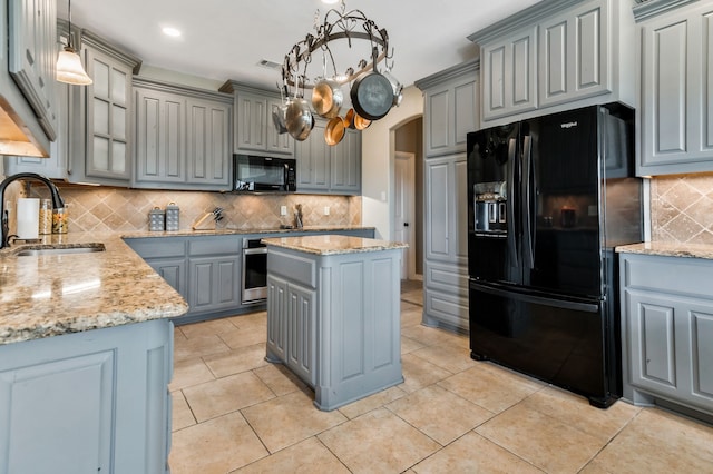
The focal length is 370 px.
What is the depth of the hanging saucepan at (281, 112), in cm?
275.0
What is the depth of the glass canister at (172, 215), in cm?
400.4
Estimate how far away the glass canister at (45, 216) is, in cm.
299.2
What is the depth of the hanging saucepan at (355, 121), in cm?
247.5
